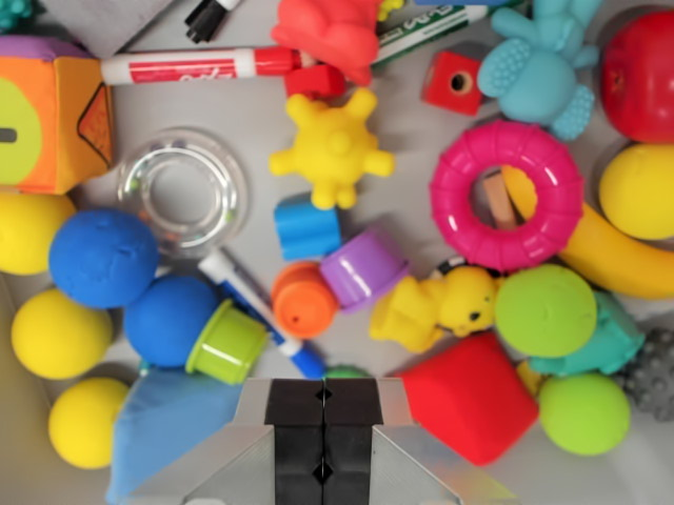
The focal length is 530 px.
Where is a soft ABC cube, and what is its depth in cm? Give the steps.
Pixel: (55, 99)
Edges: (55, 40), (55, 193)
Apparent size = 193 - 40 = 153 px
Real size ~ 8.4 cm
Distance from the camera = focal length * real size / apparent size = 530 * 8.4 / 153 = 29.1 cm
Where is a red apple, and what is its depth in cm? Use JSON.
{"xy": [637, 68], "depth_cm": 30.1}
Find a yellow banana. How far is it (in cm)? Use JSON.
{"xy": [623, 265], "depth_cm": 35.1}
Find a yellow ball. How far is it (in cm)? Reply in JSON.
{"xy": [61, 337], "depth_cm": 34.7}
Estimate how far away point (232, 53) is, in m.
0.331
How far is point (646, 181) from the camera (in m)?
0.321
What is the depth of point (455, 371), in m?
0.366
